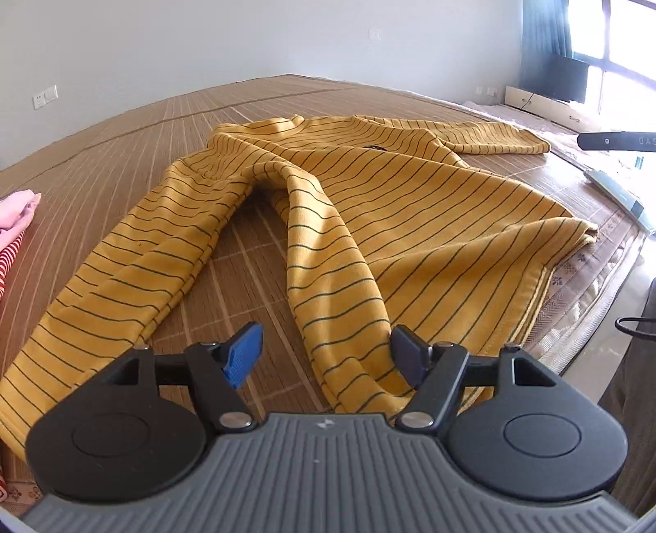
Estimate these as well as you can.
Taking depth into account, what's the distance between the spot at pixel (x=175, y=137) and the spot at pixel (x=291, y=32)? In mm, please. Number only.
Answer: 1392
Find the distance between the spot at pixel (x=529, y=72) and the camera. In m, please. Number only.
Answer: 2.176
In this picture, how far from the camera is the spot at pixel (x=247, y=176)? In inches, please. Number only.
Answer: 10.3
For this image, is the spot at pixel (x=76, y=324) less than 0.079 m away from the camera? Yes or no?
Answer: No.
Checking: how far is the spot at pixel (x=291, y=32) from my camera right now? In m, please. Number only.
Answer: 1.425
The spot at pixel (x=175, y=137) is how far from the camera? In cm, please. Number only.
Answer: 53.7
